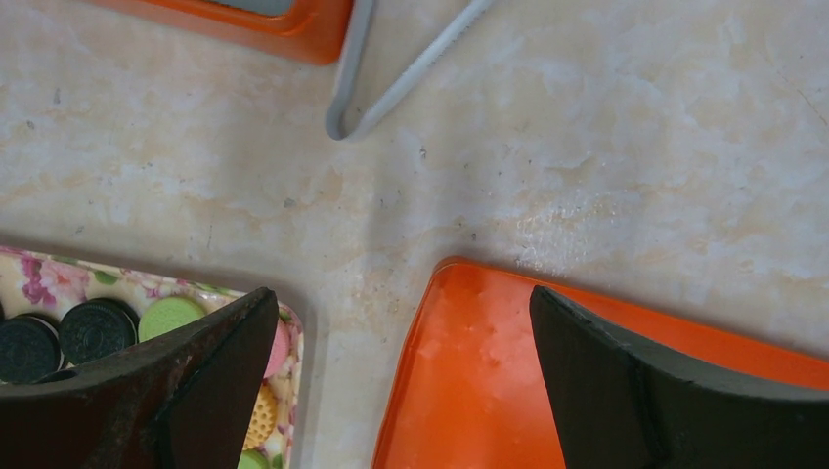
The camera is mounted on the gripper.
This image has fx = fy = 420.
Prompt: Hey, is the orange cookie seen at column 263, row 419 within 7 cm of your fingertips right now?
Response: No

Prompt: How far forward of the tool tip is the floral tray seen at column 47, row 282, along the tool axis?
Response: 6.9 cm

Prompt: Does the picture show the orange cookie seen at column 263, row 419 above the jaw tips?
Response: No

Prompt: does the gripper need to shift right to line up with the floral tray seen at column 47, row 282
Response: No

